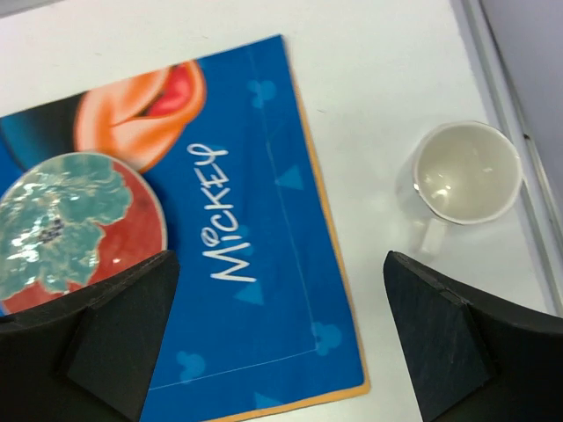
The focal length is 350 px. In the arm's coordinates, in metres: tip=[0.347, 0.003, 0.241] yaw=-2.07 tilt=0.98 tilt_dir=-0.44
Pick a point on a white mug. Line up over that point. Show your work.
White mug: at (466, 177)
Where the gripper would land: (303, 255)
Error right in the image: about 0.151 m
Error up in the image: about 0.069 m
Image right, in the arm's axes = (cos(yaw), sin(yaw)) = (cos(-2.07), sin(-2.07)) = (-0.479, -0.878)
Image up, in the arm's axes = (-sin(yaw), cos(yaw)) = (0.878, -0.479)
Move = error right * image right + error up * image up = 0.151 * (-0.479, -0.878) + 0.069 * (0.878, -0.479) = (-0.012, -0.166) m
New position = tip + move = (0.347, 0.003) + (-0.012, -0.166) = (0.335, -0.163) m
Length of the move = sqrt((-0.012)^2 + (-0.166)^2) = 0.166 m
Lined up to begin with (within 0.02 m)? 0.166 >= 0.02, so no
